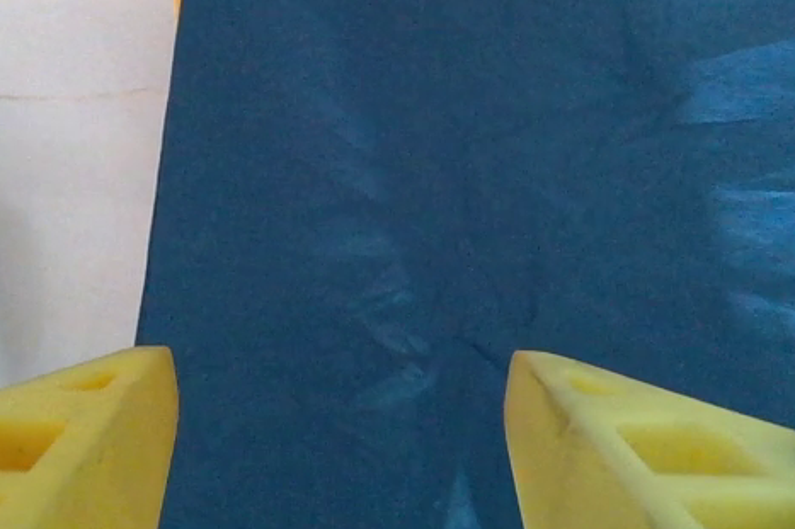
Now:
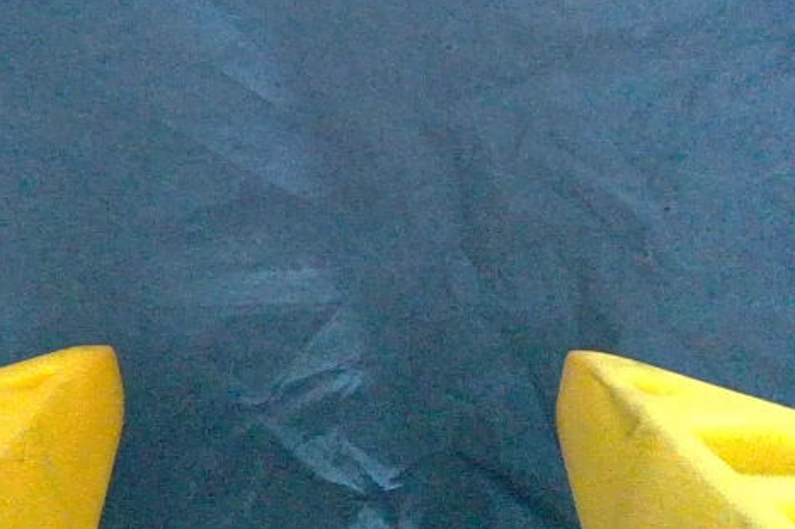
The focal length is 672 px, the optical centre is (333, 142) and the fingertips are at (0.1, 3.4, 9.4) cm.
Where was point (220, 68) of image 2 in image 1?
[333, 130]
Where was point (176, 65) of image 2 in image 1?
[308, 129]
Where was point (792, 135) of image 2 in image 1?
[661, 169]
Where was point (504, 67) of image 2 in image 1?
[489, 129]
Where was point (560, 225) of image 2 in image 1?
[523, 216]
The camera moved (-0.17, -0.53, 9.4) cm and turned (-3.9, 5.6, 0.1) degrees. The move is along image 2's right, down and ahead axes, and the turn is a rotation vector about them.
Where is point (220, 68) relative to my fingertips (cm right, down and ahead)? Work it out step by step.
Match in image 1: (333, 130)
Lens distortion: small
With the camera's turn undone = (333, 130) rotated by (3.9, -5.6, -0.1) degrees = (267, 84)
Shift in x = 267 - 220 = 47 px
Pixels from centre = 267 - 333 = -66 px
Depth = (focal length · move right - pixels from centre · move ahead) / shift = (672 · (-0.17) - (-66) · 9.4) / 47 = (-114.24 - (-620.4)) / 47 = 506.16 / 47 = 10.8 cm
Right of the camera = (x - centre x) · depth / focal length = (220 - 333) · 10.8 / 672 = -1.8 cm
Down from the camera = (y - centre y) · depth / focal length = (68 - 142) · 10.8 / 672 = -1.2 cm
Offset = (right, down, depth) - fingertips = (-1.8, -1.2, 10.8) - (0.1, 3.4, 9.4) = (-1.9, -4.6, 1.4) cm
Is that point where the fingertips would close? no
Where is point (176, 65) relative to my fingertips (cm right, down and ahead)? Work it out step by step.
Match in image 1: (308, 129)
Lens distortion: small
With the camera's turn undone = (308, 129) rotated by (3.9, -5.6, -0.1) degrees = (241, 83)
Shift in x = 241 - 176 = 65 px
Pixels from centre = 241 - 333 = -92 px
Depth = (focal length · move right - pixels from centre · move ahead) / shift = (672 · (-0.17) - (-92) · 9.4) / 65 = (-114.24 - (-864.8)) / 65 = 750.56 / 65 = 11.5 cm
Right of the camera = (x - centre x) · depth / focal length = (176 - 333) · 11.5 / 672 = -2.7 cm
Down from the camera = (y - centre y) · depth / focal length = (65 - 142) · 11.5 / 672 = -1.3 cm
Offset = (right, down, depth) - fingertips = (-2.7, -1.3, 11.5) - (0.1, 3.4, 9.4) = (-2.8, -4.7, 2.1) cm
Is that point where the fingertips would close? no
